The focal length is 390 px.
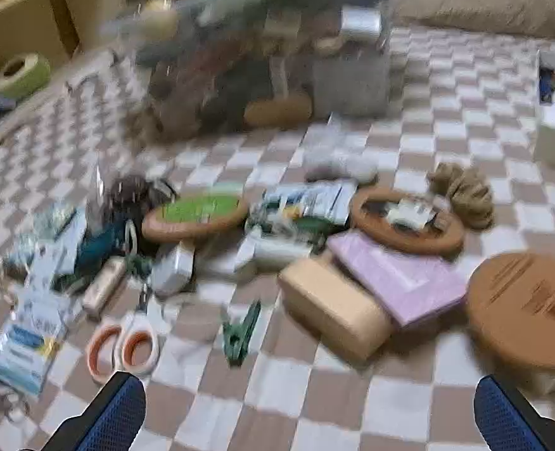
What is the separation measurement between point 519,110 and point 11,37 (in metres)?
1.206

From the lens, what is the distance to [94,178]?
1.224 ft

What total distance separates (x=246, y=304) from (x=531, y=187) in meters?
0.297

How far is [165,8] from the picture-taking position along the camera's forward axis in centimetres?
40.4

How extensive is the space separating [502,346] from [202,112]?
465 millimetres

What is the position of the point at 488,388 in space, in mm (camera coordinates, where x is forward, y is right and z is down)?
(87, 56, 43)

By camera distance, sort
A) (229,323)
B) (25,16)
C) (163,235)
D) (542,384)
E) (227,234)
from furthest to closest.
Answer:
(25,16)
(227,234)
(163,235)
(229,323)
(542,384)

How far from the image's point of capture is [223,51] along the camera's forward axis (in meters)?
0.448

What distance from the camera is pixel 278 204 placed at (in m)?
0.345

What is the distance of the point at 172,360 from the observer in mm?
266

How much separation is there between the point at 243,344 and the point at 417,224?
0.159 m

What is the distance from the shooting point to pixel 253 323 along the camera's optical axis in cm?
27.6

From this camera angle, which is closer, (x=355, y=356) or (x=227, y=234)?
(x=355, y=356)

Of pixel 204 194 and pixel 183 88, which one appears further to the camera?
pixel 183 88

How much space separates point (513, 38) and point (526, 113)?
0.393 meters

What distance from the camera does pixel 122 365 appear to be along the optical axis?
26.5 centimetres

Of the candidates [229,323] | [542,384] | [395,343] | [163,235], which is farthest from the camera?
[163,235]

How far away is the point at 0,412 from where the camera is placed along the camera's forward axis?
0.789 ft

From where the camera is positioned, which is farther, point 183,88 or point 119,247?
point 183,88

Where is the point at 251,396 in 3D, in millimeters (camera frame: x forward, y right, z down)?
(234, -18, 109)

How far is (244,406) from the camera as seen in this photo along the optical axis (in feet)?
0.749

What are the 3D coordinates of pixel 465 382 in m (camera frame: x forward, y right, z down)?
(0.207, 0.115, 0.096)

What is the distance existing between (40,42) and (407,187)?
1.149 m
